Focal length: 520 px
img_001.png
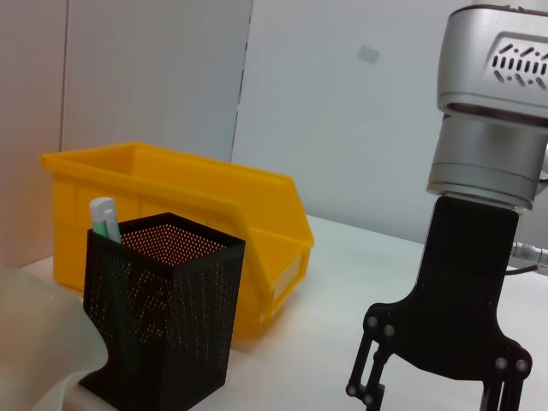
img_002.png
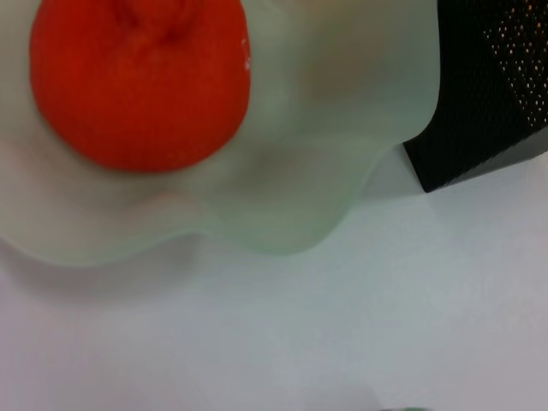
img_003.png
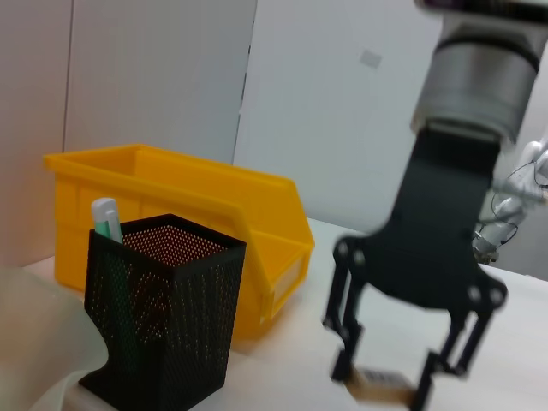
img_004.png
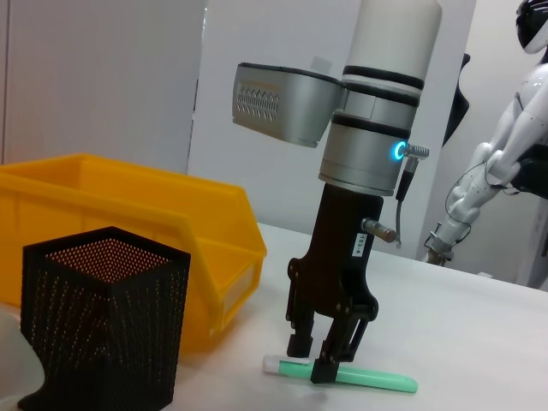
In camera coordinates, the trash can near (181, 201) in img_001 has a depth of 40 cm.
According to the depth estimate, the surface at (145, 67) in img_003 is 61 cm from the camera.
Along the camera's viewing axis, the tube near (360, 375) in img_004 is 42 cm out.
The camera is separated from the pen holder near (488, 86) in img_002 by 20 cm.
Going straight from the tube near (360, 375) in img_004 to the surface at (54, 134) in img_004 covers 39 cm.
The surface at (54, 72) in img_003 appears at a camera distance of 48 cm.
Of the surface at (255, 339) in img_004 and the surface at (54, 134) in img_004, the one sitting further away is the surface at (54, 134) in img_004.
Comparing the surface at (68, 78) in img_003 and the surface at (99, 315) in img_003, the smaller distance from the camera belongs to the surface at (99, 315) in img_003.
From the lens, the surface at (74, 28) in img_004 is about 55 cm away.
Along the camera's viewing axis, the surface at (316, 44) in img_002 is 24 cm out.
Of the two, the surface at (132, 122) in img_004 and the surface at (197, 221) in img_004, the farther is the surface at (132, 122) in img_004.
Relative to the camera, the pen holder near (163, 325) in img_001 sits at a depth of 30 cm.
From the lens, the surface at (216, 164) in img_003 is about 54 cm away.
